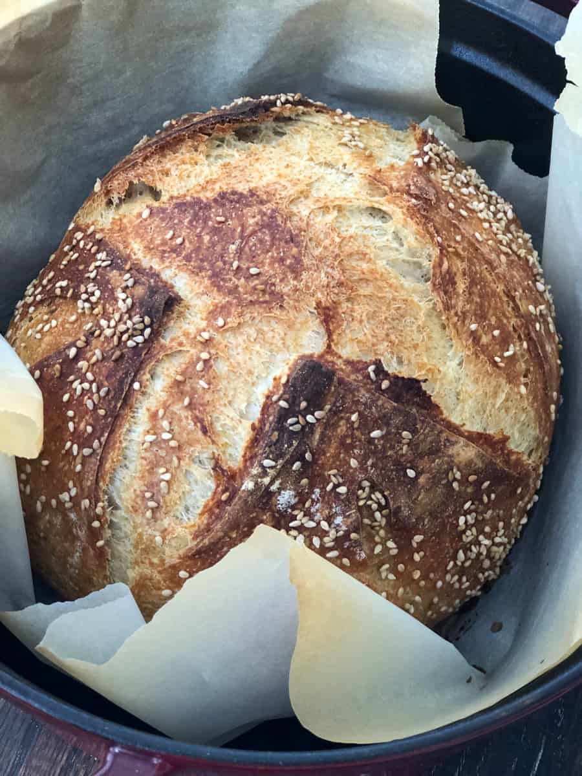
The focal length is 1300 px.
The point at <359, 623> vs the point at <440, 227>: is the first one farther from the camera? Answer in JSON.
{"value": false}
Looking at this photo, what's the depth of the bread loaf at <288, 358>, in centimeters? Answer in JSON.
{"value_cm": 50.8}
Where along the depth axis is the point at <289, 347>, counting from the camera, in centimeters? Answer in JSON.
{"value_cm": 50.9}
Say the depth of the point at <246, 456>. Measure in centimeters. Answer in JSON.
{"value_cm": 50.0}
